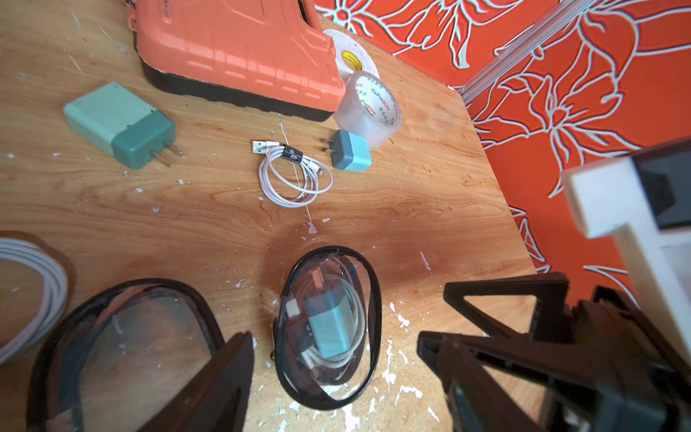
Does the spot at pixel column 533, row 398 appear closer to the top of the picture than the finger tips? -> nope
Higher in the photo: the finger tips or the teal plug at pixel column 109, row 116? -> the teal plug at pixel column 109, row 116
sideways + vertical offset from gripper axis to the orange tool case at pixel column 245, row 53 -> 91 mm to the left; 106 mm up
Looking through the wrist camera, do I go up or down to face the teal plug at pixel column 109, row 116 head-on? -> up
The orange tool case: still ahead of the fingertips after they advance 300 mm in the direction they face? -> nope
